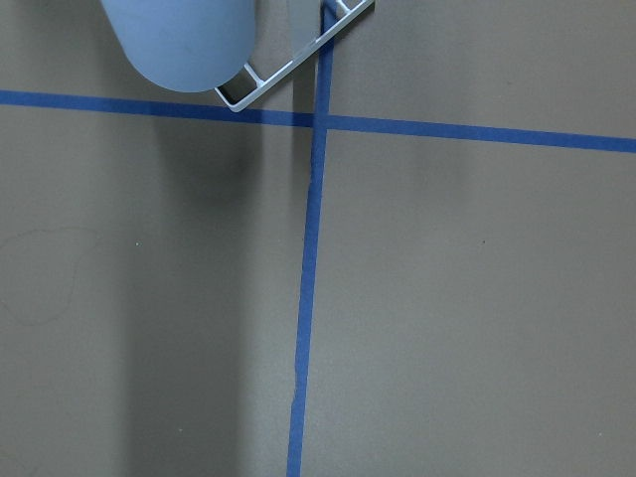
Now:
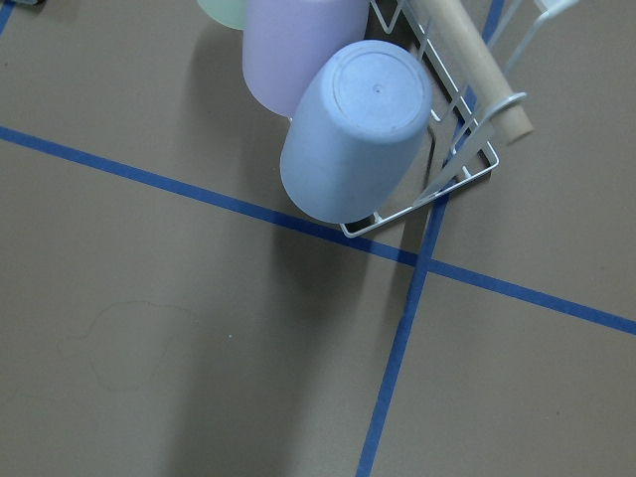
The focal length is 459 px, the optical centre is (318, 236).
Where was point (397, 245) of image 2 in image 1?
[290, 109]
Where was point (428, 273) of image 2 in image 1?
[328, 131]
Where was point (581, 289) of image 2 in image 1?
[490, 111]
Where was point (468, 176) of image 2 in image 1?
[347, 10]
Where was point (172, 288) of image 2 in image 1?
[63, 209]
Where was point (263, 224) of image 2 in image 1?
[141, 118]
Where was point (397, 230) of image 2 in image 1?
[286, 91]
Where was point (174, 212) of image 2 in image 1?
[41, 127]
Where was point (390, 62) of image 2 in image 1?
out of view
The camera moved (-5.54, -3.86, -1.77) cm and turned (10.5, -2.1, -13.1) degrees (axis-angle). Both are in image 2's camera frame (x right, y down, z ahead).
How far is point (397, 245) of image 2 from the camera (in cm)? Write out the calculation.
Same point in image 1: (290, 109)
Lens distortion: small
With the camera's turn undone = (290, 109) rotated by (-10.5, 2.1, 13.1) degrees = (327, 194)
Disparity in x = 327 − 397 = -70 px
Pixels from centre = 327 − 318 = 9 px
Depth = (focal length × move right − pixels from centre × move ahead) ÷ disparity = (459 × (-5.54) − 9 × (-1.77)) ÷ (-70) = (-2542.86 − (-15.93)) ÷ (-70) = -2526.93 ÷ (-70) = 36.1 cm
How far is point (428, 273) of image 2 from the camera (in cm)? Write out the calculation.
Same point in image 1: (328, 131)
Lens distortion: small
With the camera's turn undone = (328, 131) rotated by (-10.5, 2.1, 13.1) degrees = (358, 223)
Disparity in x = 358 − 428 = -70 px
Pixels from centre = 358 − 318 = 40 px
Depth = (focal length × move right − pixels from centre × move ahead) ÷ disparity = (459 × (-5.54) − 40 × (-1.77)) ÷ (-70) = (-2542.86 − (-70.8)) ÷ (-70) = -2472.06 ÷ (-70) = 35.3 cm
